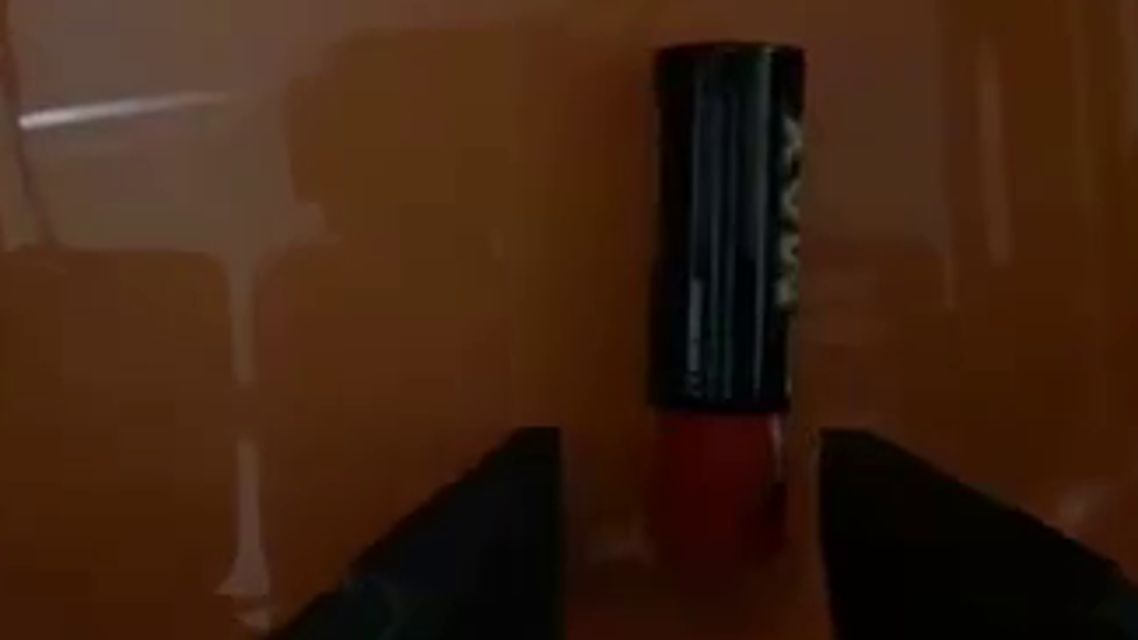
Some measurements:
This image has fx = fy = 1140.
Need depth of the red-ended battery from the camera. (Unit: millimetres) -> 106 millimeters
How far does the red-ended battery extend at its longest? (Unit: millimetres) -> 50 millimeters
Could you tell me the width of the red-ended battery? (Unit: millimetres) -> 13 millimeters
